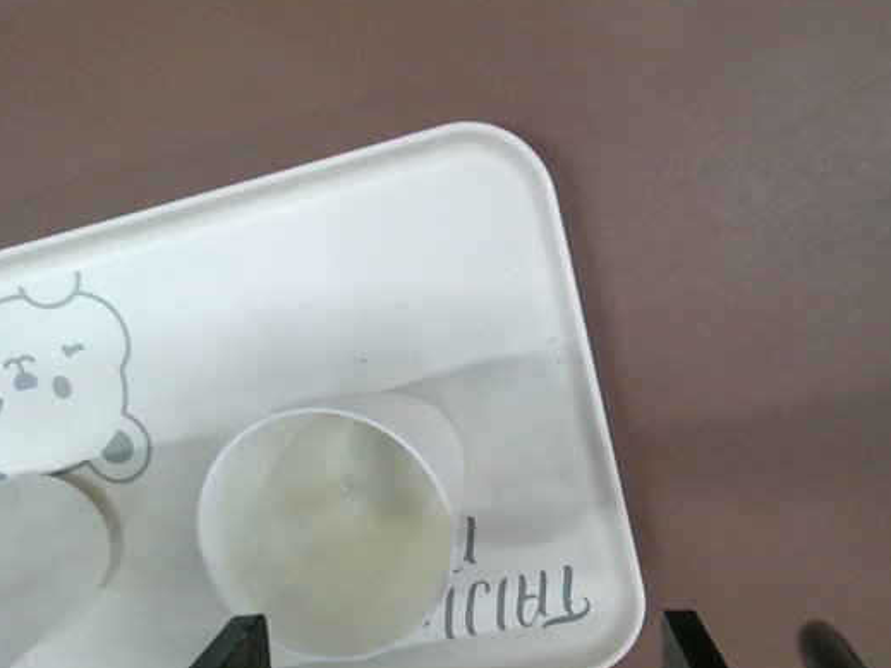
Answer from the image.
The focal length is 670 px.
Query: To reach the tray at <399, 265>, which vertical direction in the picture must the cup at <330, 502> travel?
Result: up
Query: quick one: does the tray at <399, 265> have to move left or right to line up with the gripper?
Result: right
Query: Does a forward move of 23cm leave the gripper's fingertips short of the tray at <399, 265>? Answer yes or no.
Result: No
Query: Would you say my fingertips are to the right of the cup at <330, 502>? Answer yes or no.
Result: Yes
